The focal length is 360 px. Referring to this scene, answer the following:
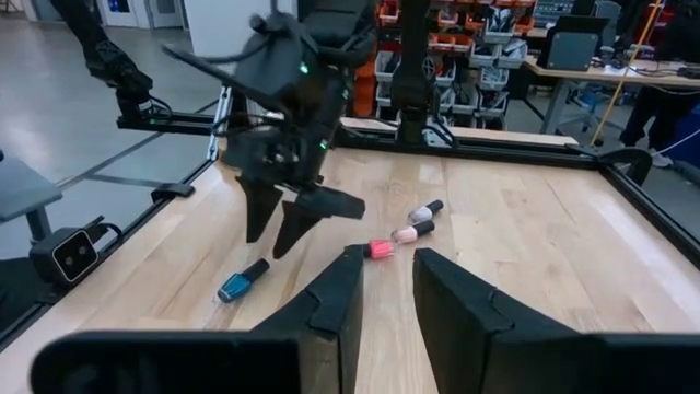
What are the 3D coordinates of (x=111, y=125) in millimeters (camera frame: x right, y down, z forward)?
(-2105, -648, 3055)

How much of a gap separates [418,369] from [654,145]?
3.603 m

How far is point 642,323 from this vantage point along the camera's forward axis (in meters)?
0.365

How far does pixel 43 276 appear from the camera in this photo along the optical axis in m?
0.360

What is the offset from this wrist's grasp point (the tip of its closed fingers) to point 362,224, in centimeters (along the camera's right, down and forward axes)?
(0.5, 1.7, 39.0)

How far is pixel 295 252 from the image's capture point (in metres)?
0.445

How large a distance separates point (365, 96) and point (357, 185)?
6.910 ft

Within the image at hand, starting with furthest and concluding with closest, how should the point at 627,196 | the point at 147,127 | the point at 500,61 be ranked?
1. the point at 500,61
2. the point at 147,127
3. the point at 627,196

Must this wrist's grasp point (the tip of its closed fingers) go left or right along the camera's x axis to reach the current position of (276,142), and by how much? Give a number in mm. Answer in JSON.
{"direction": "left", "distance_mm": 81}

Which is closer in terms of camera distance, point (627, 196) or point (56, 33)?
point (627, 196)

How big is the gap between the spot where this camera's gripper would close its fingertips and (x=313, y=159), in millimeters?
271

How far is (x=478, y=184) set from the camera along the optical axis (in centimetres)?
61.5

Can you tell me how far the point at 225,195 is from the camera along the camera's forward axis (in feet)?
1.821

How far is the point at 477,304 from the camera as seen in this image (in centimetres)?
6.7

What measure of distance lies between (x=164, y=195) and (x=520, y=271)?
1.695ft

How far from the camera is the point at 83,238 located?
1.267 ft

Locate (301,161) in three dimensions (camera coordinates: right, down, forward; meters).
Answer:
(-0.051, -0.039, 0.360)

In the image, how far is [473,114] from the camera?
2.248m

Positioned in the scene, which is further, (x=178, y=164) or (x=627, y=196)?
(x=178, y=164)

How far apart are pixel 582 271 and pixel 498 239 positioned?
0.342 feet

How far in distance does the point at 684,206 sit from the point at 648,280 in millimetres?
2617

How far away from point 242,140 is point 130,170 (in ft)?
8.119

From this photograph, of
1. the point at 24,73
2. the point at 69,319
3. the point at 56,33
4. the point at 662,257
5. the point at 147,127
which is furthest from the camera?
the point at 56,33

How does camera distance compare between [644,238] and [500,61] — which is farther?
[500,61]

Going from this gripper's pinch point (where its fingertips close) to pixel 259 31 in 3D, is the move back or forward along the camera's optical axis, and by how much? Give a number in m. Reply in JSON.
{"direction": "forward", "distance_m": 0.198}

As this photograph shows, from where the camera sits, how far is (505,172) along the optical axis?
66.2 cm

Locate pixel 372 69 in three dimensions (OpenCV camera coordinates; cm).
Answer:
(14.5, -90.5, 245.5)
